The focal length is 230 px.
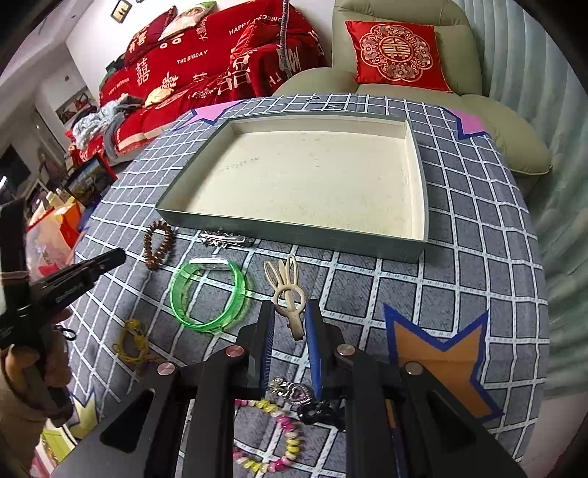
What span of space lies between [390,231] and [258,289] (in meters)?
0.13

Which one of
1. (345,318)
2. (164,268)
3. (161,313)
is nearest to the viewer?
(345,318)

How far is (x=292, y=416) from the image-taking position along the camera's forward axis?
5.37 inches

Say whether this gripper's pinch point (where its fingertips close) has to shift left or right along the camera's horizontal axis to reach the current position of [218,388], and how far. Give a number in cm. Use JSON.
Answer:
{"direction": "left", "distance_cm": 2.2}

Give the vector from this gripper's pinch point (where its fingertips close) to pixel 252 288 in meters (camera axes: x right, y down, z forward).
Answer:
(-0.033, -0.003, 0.070)

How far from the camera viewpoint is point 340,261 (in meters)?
0.20

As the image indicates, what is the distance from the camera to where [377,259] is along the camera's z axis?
190 millimetres

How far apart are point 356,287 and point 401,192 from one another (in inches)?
4.79

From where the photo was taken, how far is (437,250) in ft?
0.59

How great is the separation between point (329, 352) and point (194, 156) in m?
0.31

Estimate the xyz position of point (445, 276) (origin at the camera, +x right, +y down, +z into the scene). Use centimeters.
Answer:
(14.1, 2.2, 16.6)

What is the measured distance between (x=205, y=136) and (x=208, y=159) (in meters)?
0.13

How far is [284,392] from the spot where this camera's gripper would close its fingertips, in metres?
0.07

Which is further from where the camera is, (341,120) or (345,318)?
(341,120)

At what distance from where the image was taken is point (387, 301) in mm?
167

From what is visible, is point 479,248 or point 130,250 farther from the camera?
point 130,250

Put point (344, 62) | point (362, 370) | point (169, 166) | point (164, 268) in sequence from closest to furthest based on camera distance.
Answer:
point (362, 370), point (164, 268), point (169, 166), point (344, 62)

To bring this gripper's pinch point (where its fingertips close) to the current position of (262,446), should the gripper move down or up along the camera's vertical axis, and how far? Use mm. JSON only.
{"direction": "down", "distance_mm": 113}

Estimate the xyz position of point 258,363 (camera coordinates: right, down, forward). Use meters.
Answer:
(-0.010, 0.038, 0.070)

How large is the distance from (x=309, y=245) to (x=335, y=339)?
12.5cm

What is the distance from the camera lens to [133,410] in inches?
1.66

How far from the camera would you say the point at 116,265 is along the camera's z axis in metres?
0.20

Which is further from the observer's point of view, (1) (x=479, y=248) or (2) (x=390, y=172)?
(2) (x=390, y=172)

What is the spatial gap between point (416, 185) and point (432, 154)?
104 mm

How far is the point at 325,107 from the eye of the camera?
0.35 metres

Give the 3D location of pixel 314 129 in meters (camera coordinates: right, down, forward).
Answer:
(0.040, -0.187, 0.310)

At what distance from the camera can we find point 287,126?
319mm
